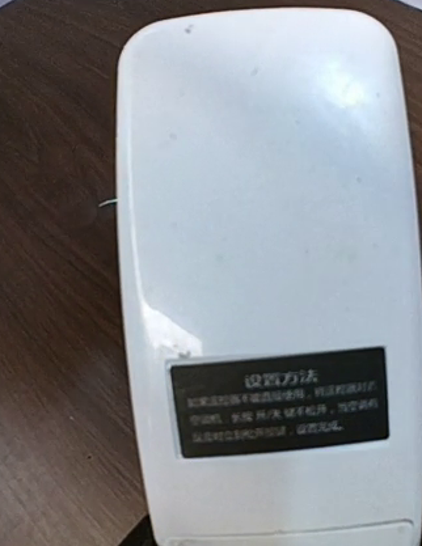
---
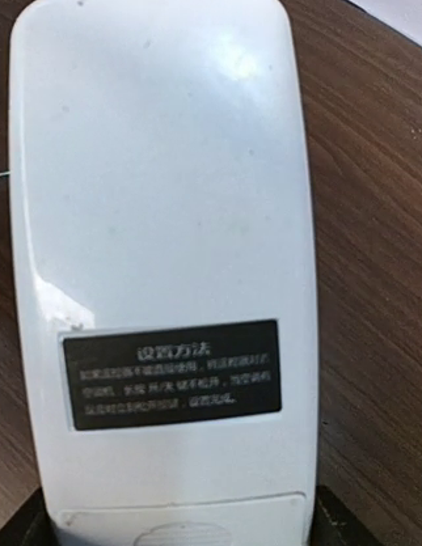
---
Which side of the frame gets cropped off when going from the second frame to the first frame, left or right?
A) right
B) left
A

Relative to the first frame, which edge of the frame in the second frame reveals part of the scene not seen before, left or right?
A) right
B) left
A

